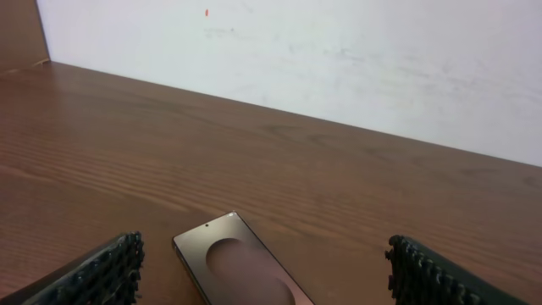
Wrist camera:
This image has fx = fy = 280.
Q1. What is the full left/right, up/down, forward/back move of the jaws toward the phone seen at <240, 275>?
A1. 3.0 cm to the left, 14.3 cm down, 10.9 cm forward.

